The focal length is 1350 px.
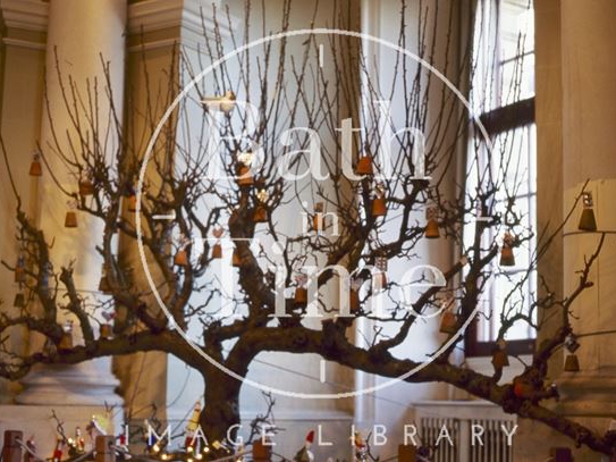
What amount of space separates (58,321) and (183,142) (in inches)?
73.1

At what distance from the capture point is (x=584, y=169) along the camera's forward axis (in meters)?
8.29

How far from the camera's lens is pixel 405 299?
11.4 m

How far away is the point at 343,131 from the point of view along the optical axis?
1103cm

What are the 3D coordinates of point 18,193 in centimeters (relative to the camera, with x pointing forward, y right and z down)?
(1192, -256, -33)

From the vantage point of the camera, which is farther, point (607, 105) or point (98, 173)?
point (98, 173)

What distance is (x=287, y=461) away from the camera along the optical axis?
29.2 ft

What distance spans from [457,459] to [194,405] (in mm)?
2260

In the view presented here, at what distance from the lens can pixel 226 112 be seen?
10.9 m

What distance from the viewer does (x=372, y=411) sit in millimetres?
11839

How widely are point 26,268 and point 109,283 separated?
62.0 inches

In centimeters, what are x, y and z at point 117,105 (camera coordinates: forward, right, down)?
(1155, -163, -108)

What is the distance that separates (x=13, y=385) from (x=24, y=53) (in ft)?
9.74

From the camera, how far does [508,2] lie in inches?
474

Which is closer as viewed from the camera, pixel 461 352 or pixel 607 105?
pixel 607 105

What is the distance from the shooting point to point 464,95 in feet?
39.6

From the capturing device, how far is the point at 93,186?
10.4m

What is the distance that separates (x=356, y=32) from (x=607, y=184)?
4542 mm

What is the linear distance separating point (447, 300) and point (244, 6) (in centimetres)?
416

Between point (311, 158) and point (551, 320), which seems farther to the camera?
point (311, 158)

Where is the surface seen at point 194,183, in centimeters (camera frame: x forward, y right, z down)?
(1022, -86, -36)
